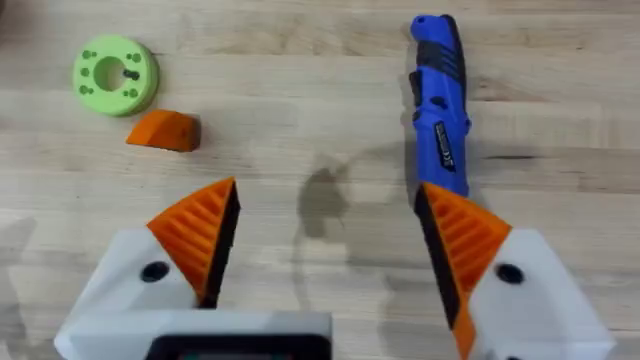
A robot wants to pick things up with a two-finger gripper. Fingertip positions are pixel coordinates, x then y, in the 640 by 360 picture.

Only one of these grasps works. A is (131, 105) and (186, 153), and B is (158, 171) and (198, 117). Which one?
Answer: A

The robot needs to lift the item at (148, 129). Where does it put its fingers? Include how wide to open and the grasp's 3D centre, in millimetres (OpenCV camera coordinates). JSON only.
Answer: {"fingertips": [[142, 160], [177, 103]], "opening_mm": 64, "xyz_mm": [-159, -41, 352]}

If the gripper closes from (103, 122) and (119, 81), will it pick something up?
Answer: Yes

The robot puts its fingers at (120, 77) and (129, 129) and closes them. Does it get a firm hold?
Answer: Yes

